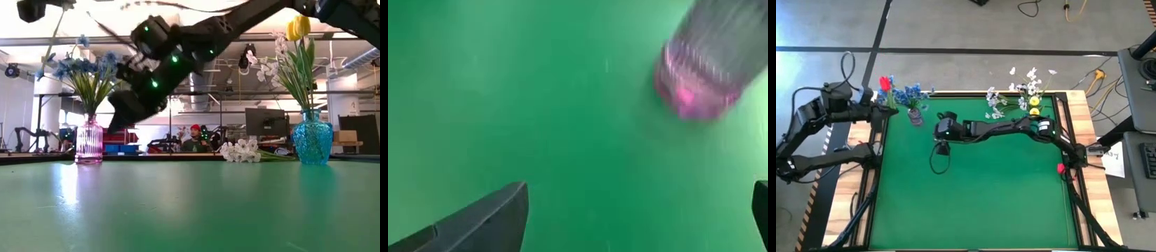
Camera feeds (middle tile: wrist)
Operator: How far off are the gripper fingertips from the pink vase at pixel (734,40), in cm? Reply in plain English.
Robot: The gap between the jaw tips and the pink vase at pixel (734,40) is about 13 centimeters.
